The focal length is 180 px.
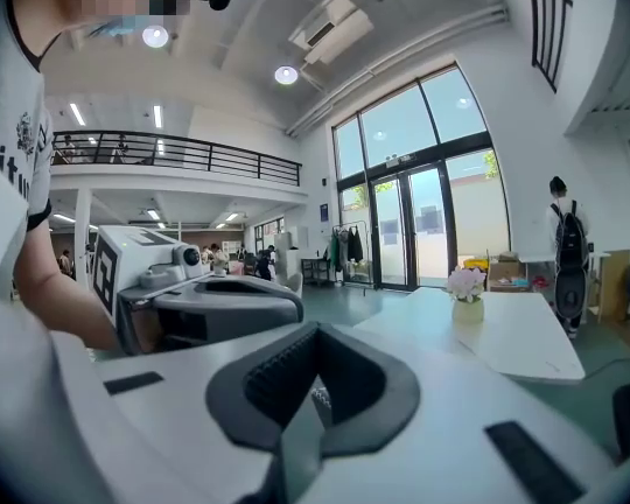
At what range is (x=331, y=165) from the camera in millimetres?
4221

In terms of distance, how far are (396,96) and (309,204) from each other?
3496mm

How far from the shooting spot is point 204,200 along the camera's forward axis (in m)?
4.022

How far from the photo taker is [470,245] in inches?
92.22

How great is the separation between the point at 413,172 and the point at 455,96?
1764mm

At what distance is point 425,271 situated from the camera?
3.027 m

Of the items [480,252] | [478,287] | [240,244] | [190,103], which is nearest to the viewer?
[478,287]

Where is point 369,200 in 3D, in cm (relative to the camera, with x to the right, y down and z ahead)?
(121.7, -116.3, 372.9)

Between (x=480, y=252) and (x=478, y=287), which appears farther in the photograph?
(x=480, y=252)

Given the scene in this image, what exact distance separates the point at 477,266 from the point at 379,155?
292.3cm

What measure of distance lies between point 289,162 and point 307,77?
90.69 inches

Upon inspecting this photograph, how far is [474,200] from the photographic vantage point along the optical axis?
222.3 cm

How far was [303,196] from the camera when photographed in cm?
491.4

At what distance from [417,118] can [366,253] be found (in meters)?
3.111

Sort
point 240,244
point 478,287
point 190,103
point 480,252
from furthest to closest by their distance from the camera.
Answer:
point 240,244
point 190,103
point 480,252
point 478,287

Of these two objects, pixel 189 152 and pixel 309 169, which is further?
pixel 309 169

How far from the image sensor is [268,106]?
395.1cm

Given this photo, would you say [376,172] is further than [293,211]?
No

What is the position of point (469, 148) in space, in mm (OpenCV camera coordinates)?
(2615, -1717, 2067)

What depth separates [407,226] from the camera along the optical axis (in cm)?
321.1

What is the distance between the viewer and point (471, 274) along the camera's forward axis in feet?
1.613

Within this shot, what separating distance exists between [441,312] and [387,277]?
126.33 inches

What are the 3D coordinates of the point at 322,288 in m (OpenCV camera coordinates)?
(0.179, 0.898, 4.250)
